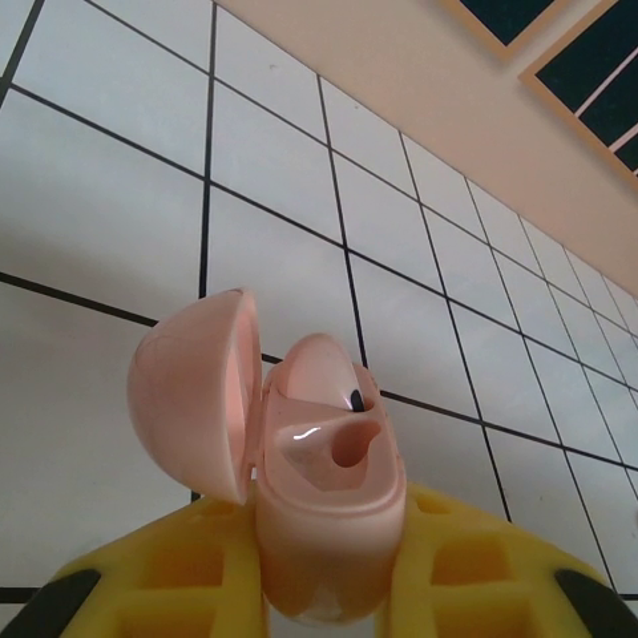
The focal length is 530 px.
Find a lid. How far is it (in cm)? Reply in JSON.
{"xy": [194, 375], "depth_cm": 6.5}
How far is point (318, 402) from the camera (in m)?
0.084
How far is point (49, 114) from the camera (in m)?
0.235
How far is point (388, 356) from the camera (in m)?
0.307
